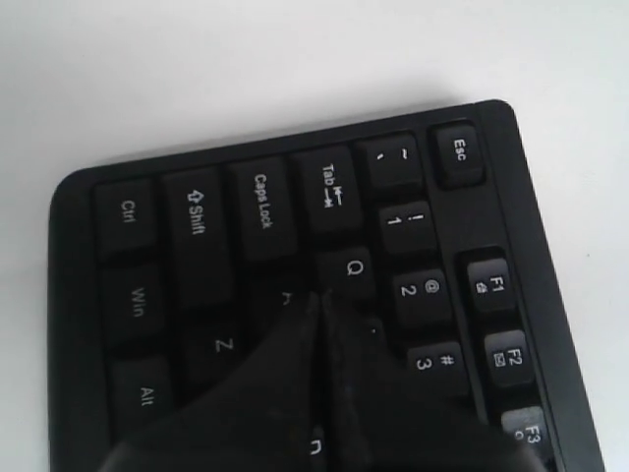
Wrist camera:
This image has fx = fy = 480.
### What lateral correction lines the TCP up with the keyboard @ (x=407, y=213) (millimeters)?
right by 25

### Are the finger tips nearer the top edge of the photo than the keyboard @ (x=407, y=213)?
no

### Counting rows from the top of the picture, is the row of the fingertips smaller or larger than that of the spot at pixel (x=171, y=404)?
smaller

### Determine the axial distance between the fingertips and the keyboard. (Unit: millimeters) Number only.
28

